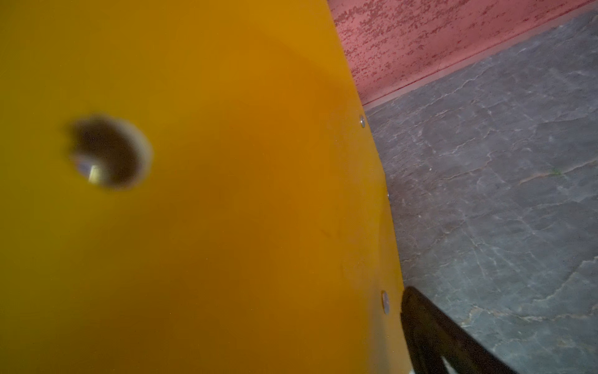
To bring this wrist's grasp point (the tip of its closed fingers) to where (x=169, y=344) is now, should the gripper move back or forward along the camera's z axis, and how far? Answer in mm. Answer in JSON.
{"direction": "back", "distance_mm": 60}

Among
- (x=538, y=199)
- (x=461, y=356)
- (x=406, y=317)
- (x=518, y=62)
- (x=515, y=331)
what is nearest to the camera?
(x=461, y=356)

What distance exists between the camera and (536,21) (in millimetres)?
296

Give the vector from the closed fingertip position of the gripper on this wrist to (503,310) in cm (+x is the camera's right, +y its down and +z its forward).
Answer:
(18.4, 5.6, 9.0)

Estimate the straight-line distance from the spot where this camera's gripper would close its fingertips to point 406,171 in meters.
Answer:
0.251

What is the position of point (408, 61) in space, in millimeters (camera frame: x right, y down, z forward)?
(183, -183, 339)

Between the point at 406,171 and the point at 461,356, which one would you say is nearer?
the point at 461,356

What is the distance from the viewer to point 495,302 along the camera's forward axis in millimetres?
189

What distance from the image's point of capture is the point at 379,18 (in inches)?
11.44

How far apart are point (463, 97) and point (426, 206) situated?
0.162 metres

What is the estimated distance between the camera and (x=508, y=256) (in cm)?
19.8

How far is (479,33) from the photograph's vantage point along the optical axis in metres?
0.311

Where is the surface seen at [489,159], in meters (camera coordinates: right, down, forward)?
(0.225, -0.025, 0.242)

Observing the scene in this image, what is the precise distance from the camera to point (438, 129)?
0.949 feet

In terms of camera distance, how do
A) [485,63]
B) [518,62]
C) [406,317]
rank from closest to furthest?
[406,317] < [518,62] < [485,63]

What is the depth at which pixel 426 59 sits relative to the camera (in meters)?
0.338

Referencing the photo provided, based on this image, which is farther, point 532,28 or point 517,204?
point 532,28

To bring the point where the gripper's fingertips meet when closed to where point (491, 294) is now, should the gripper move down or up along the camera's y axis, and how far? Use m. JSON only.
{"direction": "down", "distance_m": 0.046}

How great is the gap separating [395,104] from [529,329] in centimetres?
29.2

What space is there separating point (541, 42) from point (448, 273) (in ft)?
1.019

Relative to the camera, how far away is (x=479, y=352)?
0.199 feet

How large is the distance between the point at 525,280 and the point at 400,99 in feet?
0.867

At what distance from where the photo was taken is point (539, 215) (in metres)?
0.201

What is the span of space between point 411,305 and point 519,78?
1.133ft

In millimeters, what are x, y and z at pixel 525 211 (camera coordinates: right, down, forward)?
(227, 27, 207)

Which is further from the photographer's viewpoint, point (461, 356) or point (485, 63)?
point (485, 63)

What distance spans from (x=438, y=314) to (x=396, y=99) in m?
0.341
